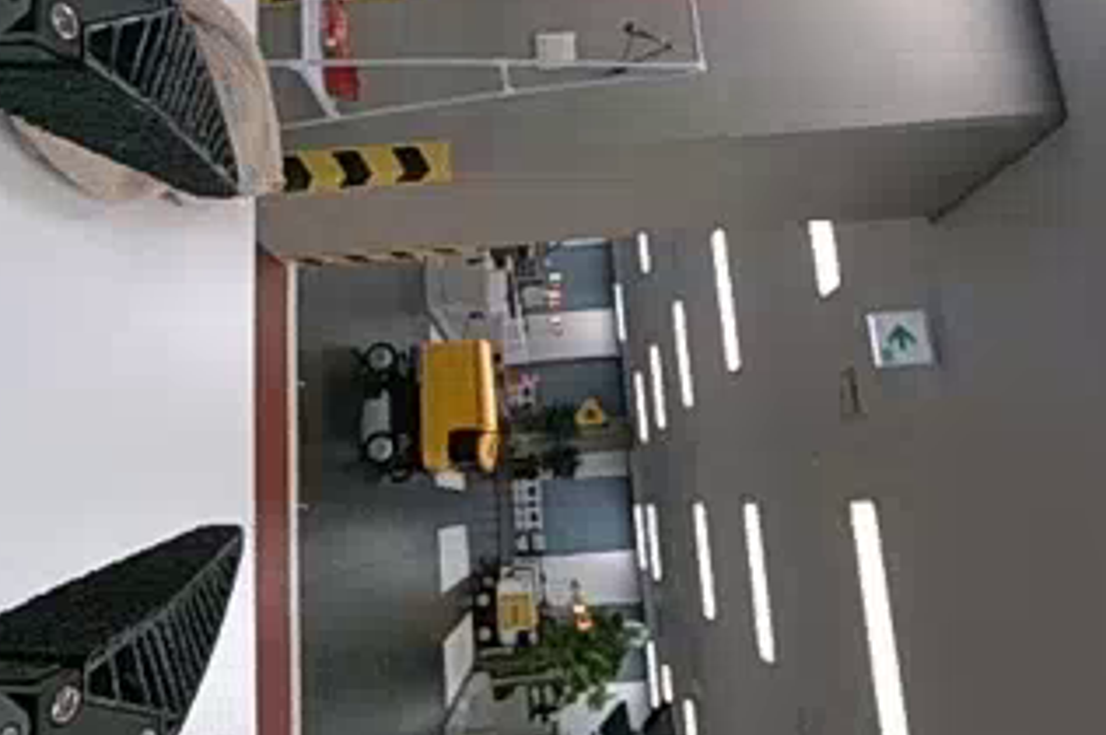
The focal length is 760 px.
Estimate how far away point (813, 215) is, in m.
2.989
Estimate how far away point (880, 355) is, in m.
3.117
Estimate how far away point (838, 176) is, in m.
2.635
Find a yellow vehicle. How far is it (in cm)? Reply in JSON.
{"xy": [460, 379], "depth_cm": 431.0}
